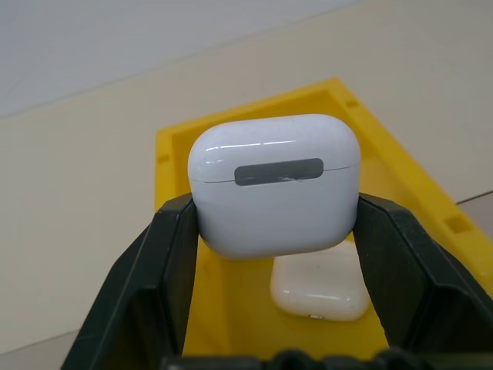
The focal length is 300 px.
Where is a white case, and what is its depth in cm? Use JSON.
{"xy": [273, 185], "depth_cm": 8.4}
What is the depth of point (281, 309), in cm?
16.6
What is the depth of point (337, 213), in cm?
8.6
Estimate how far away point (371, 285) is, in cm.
8.1
